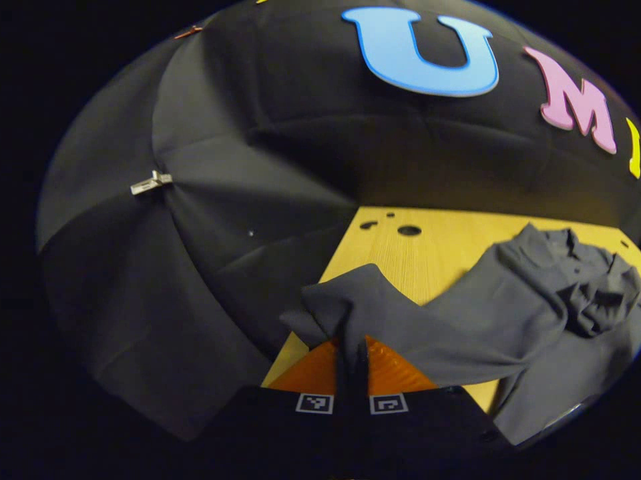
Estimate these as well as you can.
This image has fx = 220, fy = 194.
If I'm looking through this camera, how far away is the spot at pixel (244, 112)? 404 mm
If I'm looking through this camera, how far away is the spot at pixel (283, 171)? 495 mm
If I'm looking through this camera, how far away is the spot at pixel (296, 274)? 593 mm
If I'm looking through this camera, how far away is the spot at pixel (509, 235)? 344 mm
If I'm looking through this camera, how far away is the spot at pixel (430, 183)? 447 mm
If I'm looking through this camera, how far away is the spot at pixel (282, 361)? 215 mm
